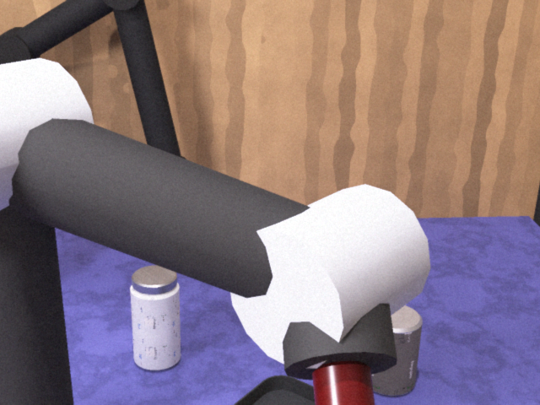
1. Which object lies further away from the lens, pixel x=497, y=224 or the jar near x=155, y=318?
pixel x=497, y=224
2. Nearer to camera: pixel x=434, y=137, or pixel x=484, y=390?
pixel x=484, y=390
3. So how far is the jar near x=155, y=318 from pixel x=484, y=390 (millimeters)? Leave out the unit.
474
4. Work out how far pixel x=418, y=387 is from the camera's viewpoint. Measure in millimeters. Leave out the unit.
1069
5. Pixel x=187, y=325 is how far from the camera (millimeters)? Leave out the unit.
1205
